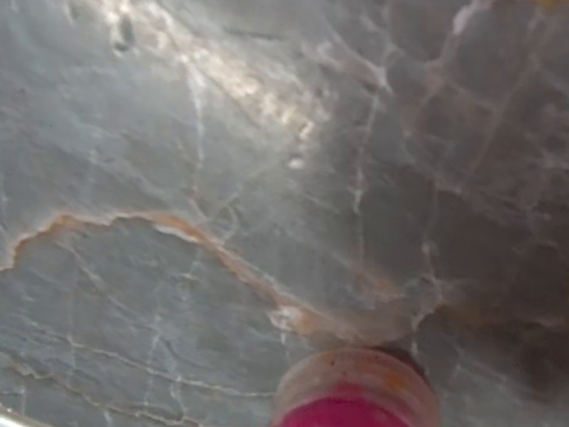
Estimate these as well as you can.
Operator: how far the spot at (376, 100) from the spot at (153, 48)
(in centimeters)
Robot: Between the spot at (376, 100) and the spot at (153, 48), the distance is 3.5 cm.
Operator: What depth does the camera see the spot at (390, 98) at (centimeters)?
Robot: The spot at (390, 98) is at a depth of 8.5 cm.
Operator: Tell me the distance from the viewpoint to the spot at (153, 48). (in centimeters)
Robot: The spot at (153, 48) sits 9.2 cm from the camera.
